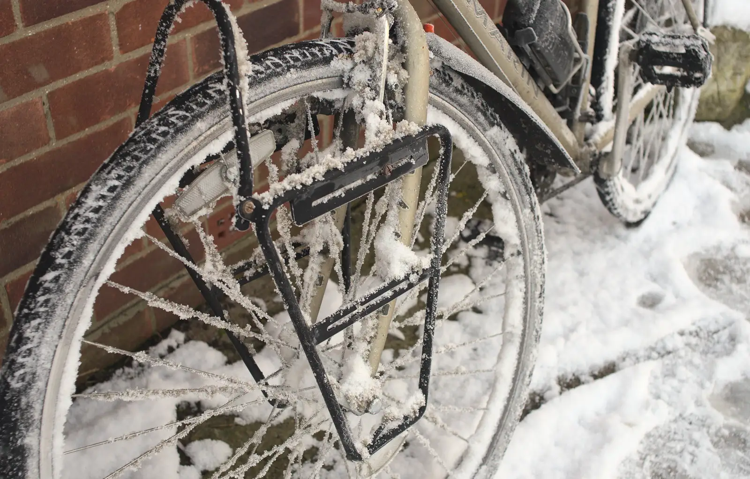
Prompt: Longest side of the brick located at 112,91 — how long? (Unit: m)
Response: Approximately 0.19 m.

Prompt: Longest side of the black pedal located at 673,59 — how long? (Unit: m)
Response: Approximately 0.11 m.

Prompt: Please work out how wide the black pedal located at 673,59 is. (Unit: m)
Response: Approximately 0.08 m.

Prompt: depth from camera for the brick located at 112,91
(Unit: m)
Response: Approximately 1.35 m.

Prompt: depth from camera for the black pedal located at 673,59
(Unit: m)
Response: Approximately 1.54 m.

